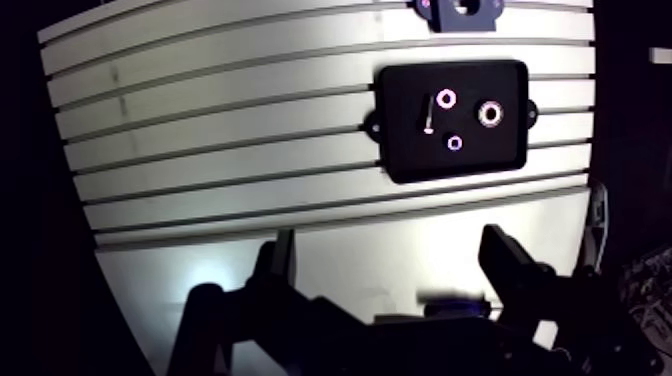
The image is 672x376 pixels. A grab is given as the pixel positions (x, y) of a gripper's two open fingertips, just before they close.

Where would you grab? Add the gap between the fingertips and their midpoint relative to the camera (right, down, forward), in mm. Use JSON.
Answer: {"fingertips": [[445, 154], [462, 132]], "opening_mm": 38, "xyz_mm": [174, -64, 481]}

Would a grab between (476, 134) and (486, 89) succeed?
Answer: Yes

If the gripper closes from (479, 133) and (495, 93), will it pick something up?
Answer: Yes

